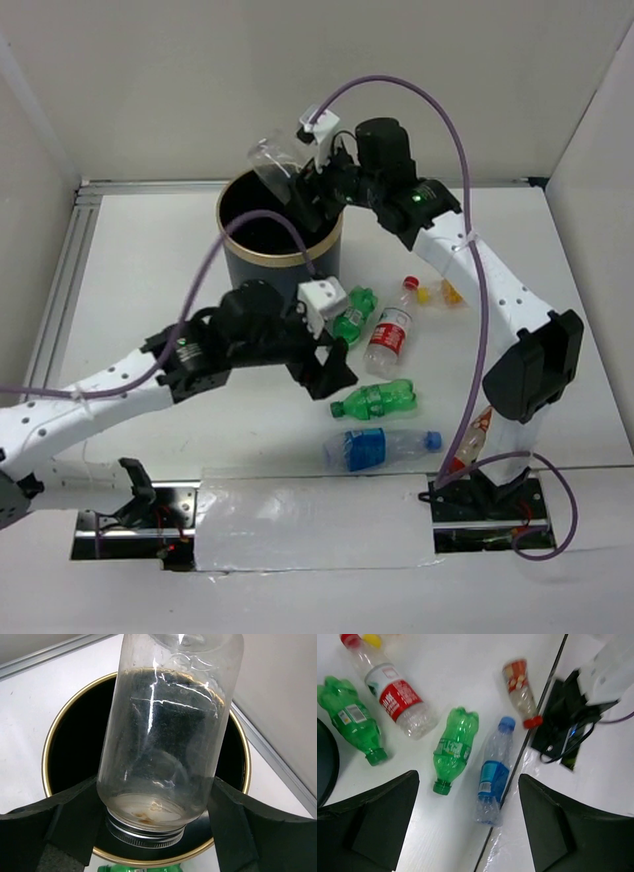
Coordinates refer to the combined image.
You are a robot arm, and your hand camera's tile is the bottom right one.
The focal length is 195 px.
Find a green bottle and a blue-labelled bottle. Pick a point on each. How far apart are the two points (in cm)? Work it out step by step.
Green bottle: at (454, 748), depth: about 33.1 cm
Blue-labelled bottle: at (493, 776), depth: about 32.5 cm
Offset in the image plane: about 8.1 cm
Depth offset = 33.1 - 32.5 = 0.6 cm
Distance = sqrt(offset in the image plane^2 + depth offset^2) = sqrt(8.1^2 + 0.6^2) = 8.1 cm
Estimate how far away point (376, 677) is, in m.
0.324
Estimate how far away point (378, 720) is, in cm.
36.7
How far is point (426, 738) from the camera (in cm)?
38.0
